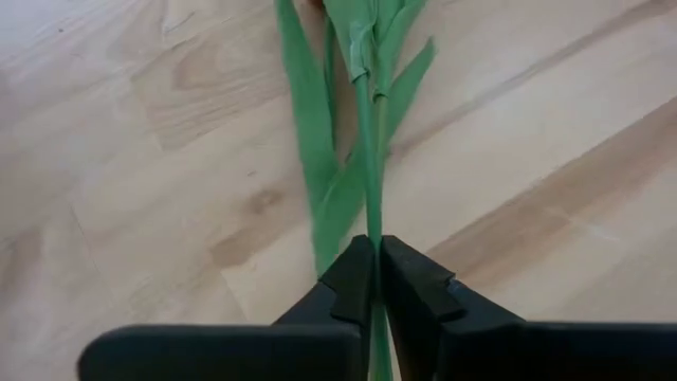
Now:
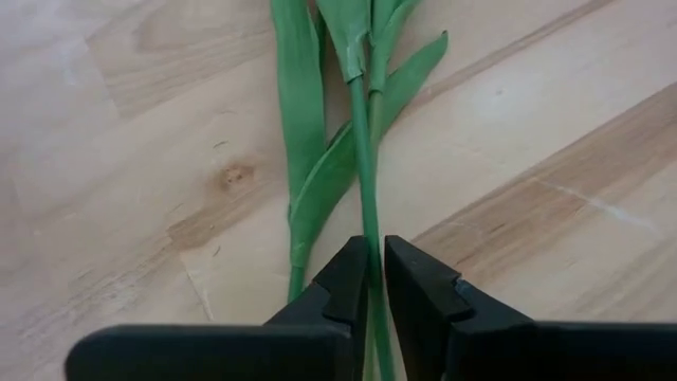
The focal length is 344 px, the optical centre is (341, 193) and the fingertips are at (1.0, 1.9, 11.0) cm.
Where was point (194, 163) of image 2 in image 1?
[230, 190]
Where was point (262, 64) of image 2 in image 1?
[284, 101]
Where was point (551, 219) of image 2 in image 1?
[539, 237]
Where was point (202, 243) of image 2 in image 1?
[240, 261]
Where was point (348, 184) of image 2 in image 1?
[360, 205]
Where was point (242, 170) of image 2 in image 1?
[272, 197]
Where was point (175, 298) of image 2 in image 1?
[218, 309]
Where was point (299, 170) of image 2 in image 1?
[318, 195]
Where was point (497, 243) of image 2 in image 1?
[493, 258]
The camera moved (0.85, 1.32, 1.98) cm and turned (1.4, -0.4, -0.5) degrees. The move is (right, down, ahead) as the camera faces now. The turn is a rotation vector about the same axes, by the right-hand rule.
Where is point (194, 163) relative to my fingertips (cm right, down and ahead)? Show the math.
In image 1: (230, 190)
Lens distortion: small
Corrected for the turn = (230, 190) rotated by (-1.4, 0.4, 0.5) degrees = (233, 197)
Disparity in x = 233 - 194 = 39 px
Pixels from centre = 233 - 341 = -108 px
Depth = (focal length · move right - pixels from centre · move ahead) / disparity = (344 · 0.85 - (-108) · 1.98) / 39 = (292.4 - (-213.84)) / 39 = 506.24 / 39 = 13.0 cm
Right of the camera = (x - centre x) · depth / focal length = (194 - 341) · 13.0 / 344 = -5.6 cm
Down from the camera = (y - centre y) · depth / focal length = (163 - 193) · 13.0 / 344 = -1.1 cm
Offset = (right, down, depth) - fingertips = (-5.6, -1.1, 13.0) - (1.0, 1.9, 11.0) = (-6.6, -3.0, 2.0) cm
Between the fingers? no
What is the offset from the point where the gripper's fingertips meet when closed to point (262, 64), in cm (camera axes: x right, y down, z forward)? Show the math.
In image 1: (284, 101)
Lens distortion: small
Corrected for the turn = (284, 101) rotated by (-1.4, 0.4, 0.5) degrees = (288, 110)
Disparity in y = 110 - 64 = 46 px
Pixels from centre = 110 - 193 = -83 px
Depth = (focal length · move down - pixels from centre · move ahead) / disparity = (344 · 1.32 - (-83) · 1.98) / 46 = (454.08 - (-164.34)) / 46 = 618.42 / 46 = 13.4 cm
Right of the camera = (x - centre x) · depth / focal length = (262 - 341) · 13.4 / 344 = -3.1 cm
Down from the camera = (y - centre y) · depth / focal length = (64 - 193) · 13.4 / 344 = -5.0 cm
Offset = (right, down, depth) - fingertips = (-3.1, -5.0, 13.4) - (1.0, 1.9, 11.0) = (-4.1, -6.9, 2.4) cm
Between the fingers? no
